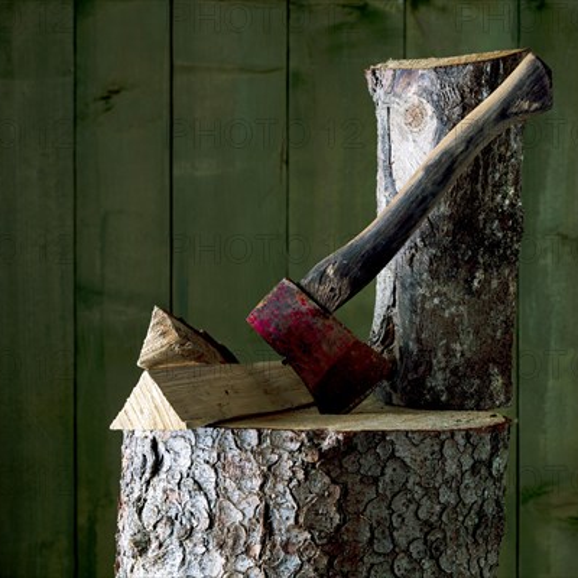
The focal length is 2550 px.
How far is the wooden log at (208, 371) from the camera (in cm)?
236.6
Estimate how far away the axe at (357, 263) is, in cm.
245.3
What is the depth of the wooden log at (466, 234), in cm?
251.6
